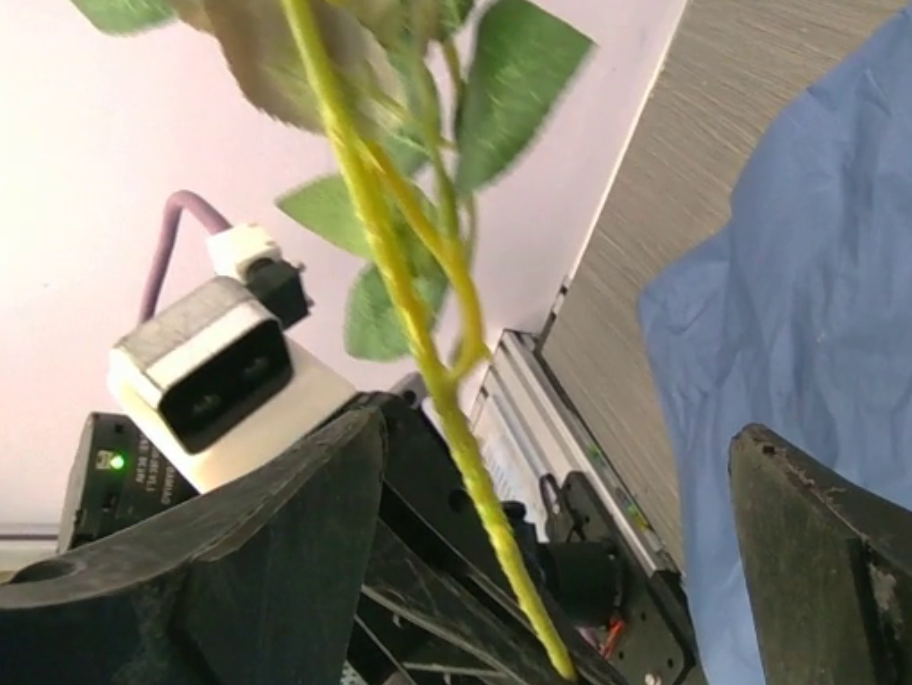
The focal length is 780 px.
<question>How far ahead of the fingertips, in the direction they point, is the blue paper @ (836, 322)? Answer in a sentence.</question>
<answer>Moving straight along its axis, the tool tip reaches the level of the blue paper after 20.4 cm.</answer>
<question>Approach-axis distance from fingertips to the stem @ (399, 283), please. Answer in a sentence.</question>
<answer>Measured along the approach axis, the fingertips are short of the stem @ (399, 283) by 1.2 cm.</answer>
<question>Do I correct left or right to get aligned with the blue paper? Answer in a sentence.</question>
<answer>For alignment with the blue paper, the direction of travel is right.</answer>
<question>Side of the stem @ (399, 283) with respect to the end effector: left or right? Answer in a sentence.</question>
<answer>Compared with the jaws, the stem @ (399, 283) is off to the left.</answer>
